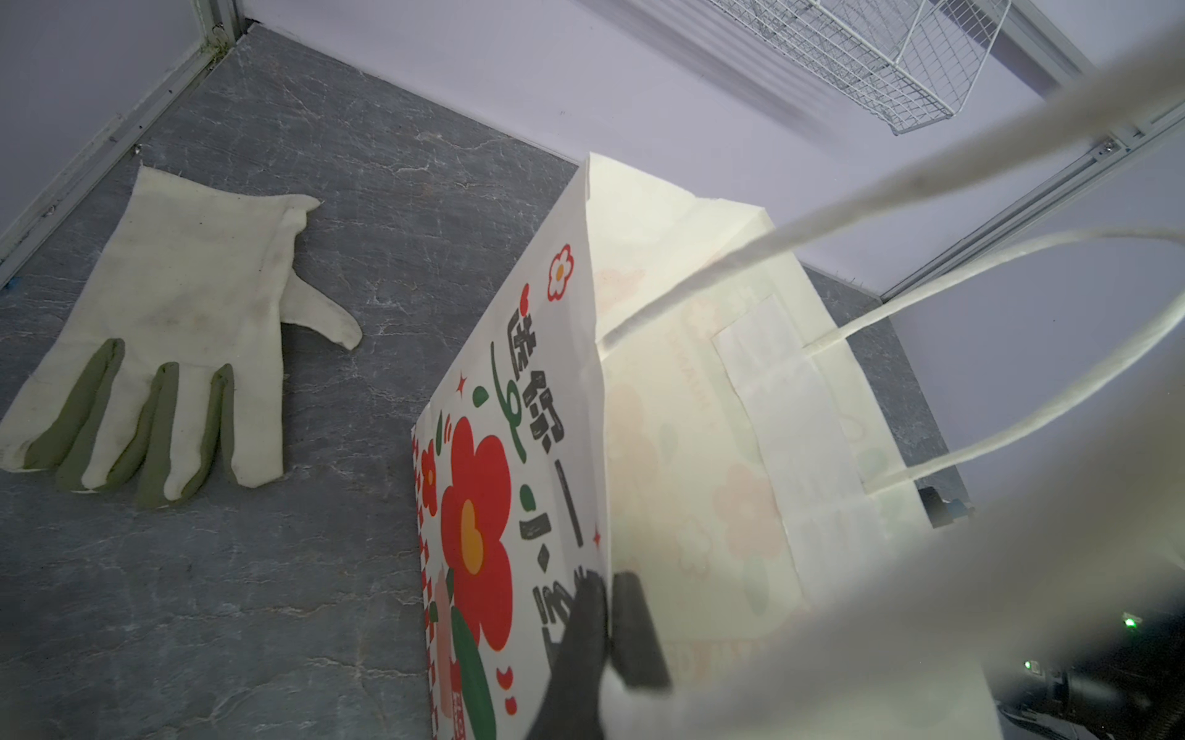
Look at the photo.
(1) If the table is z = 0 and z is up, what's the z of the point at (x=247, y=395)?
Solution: 2.1 cm
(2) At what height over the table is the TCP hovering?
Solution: 26.1 cm
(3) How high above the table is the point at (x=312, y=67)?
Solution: 0.0 cm
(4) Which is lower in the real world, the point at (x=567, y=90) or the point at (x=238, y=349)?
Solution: The point at (x=238, y=349)
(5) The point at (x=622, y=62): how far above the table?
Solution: 13.2 cm
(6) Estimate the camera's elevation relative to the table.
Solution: 35.8 cm
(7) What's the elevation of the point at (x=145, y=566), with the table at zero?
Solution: 0.0 cm
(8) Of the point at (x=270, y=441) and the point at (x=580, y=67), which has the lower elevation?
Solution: The point at (x=270, y=441)
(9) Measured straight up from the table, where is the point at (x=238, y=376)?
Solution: 2.1 cm
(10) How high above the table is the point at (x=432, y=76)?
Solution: 1.6 cm
